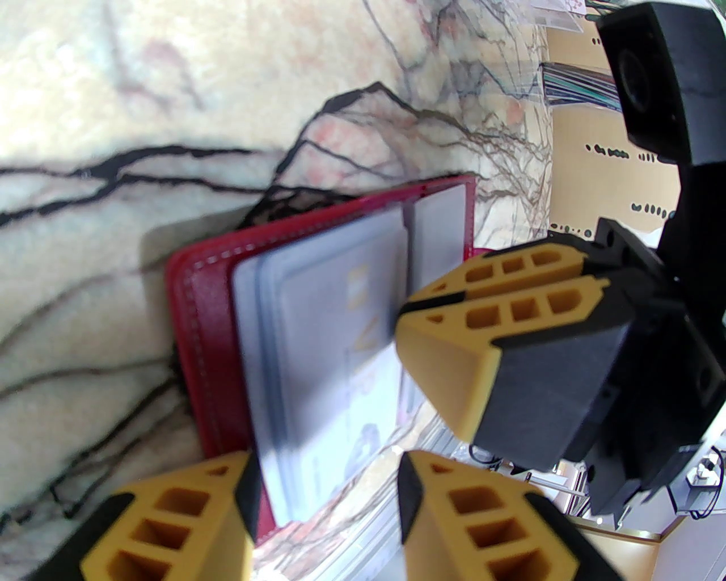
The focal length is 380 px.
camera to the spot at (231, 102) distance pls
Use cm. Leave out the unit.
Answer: 6.9
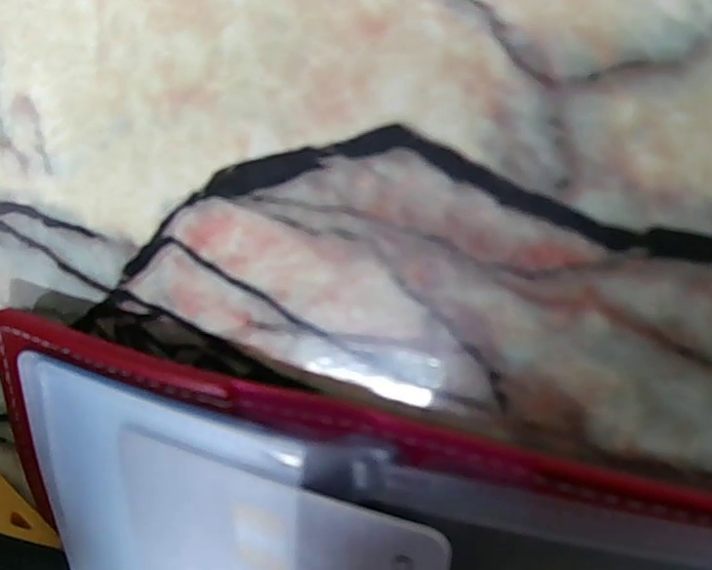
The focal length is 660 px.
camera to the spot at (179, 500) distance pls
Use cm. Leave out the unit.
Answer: 9.4
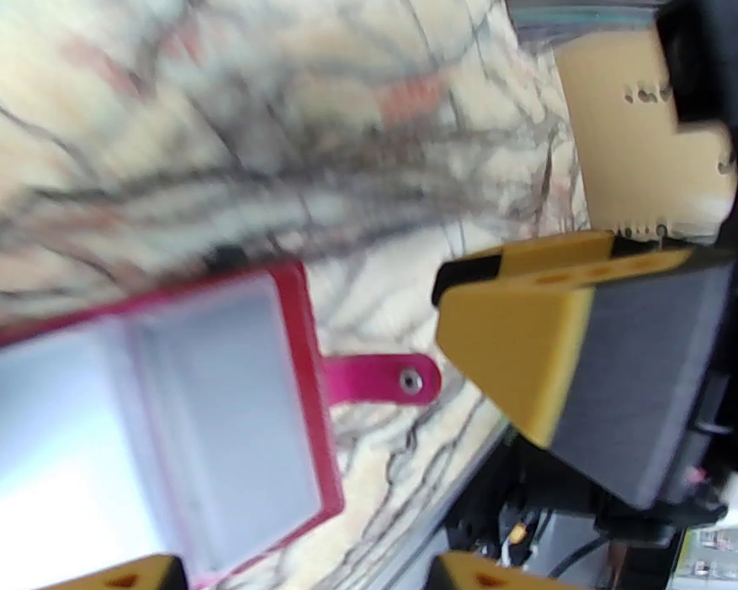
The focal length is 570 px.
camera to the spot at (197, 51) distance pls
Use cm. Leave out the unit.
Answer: 17.8
